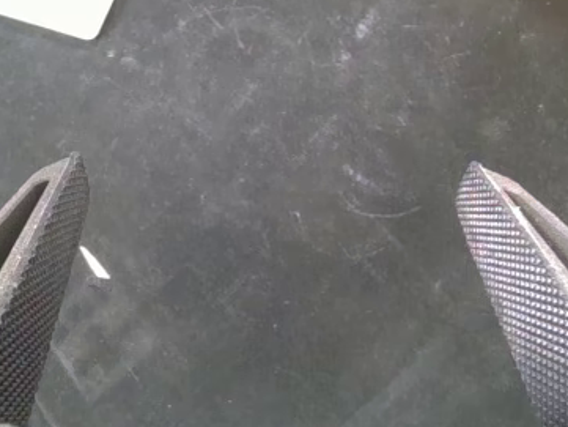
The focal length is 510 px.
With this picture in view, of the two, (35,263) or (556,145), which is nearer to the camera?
(35,263)

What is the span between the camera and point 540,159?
24.1 centimetres

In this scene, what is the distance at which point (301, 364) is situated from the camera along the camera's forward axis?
23.4 cm

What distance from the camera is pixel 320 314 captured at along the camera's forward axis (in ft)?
0.778

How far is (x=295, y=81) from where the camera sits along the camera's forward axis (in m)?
0.260

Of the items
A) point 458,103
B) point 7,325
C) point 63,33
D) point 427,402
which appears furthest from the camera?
point 63,33

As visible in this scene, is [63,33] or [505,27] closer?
[505,27]

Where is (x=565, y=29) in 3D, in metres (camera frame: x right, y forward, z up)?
(0.132, 0.251, 0.087)

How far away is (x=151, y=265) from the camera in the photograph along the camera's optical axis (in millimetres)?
249

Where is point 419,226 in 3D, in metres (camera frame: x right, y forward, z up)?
(0.061, 0.240, -0.006)

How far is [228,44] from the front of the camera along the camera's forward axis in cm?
26.7

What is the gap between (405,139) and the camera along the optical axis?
249 mm

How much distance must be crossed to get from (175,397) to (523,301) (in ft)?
0.576

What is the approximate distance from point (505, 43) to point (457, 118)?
4.4 centimetres

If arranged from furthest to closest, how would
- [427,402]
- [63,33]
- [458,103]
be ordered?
1. [63,33]
2. [458,103]
3. [427,402]

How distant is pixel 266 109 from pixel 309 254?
76 mm

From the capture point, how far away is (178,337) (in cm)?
24.1

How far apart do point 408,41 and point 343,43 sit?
0.031 m

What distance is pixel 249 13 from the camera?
269mm

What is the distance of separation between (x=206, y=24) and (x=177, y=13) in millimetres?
19

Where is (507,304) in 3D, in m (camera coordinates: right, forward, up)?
(0.047, 0.113, -0.019)

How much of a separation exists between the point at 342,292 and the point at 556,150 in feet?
0.379

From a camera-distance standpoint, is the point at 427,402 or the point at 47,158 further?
the point at 47,158
